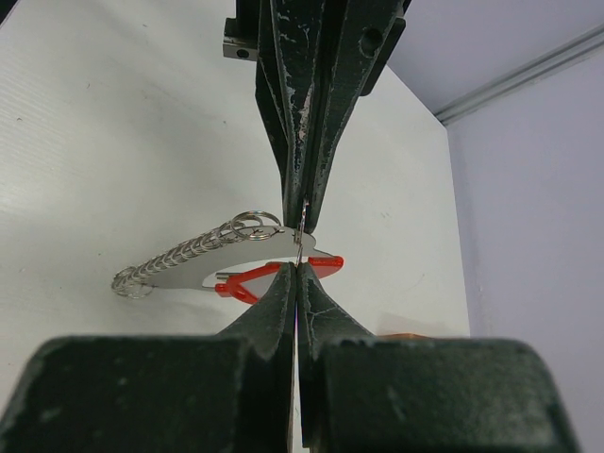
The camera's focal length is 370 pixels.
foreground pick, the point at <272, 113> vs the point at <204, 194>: the point at <272, 113>
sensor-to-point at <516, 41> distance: 68.5 centimetres
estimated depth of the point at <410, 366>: 3.2 centimetres
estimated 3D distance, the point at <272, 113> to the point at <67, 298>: 17.6 centimetres
